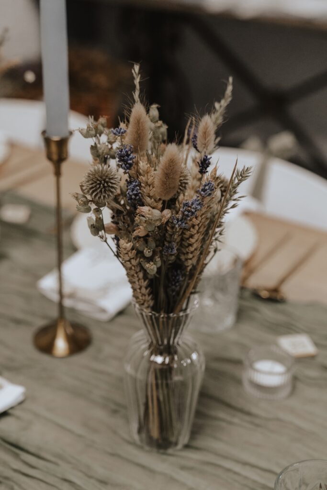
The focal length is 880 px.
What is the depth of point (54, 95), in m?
0.979
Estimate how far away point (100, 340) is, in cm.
109.5
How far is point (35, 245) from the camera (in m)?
1.291
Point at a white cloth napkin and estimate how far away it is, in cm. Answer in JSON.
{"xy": [91, 284], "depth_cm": 116.7}
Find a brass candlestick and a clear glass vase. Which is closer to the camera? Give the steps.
Brass candlestick: at (61, 327), depth ≈ 107.5 cm
Clear glass vase: at (162, 380), depth ≈ 91.3 cm
Compare the depths: 91.3 < 107.5
Answer: clear glass vase
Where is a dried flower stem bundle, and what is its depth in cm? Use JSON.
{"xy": [160, 223], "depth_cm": 81.0}
